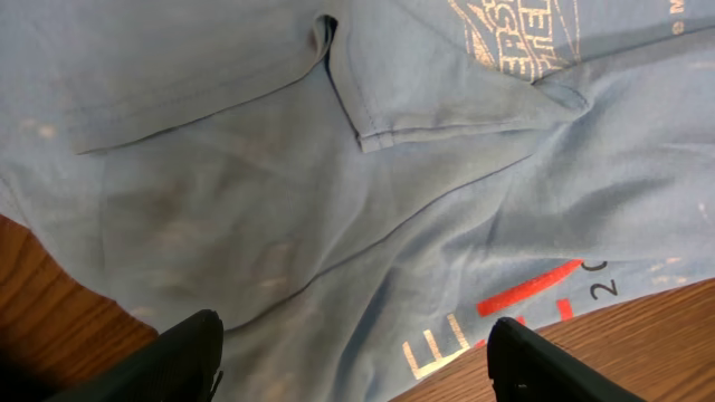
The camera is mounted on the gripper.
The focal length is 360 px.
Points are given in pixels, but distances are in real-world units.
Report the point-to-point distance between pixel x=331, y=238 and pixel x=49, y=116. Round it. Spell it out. Thirteen centimetres.
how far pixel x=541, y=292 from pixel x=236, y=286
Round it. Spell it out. Seventeen centimetres.
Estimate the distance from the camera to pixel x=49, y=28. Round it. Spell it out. Fifteen centimetres.
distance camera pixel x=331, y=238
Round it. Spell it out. Eighteen centimetres.
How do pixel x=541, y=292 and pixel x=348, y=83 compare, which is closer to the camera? Pixel x=348, y=83.
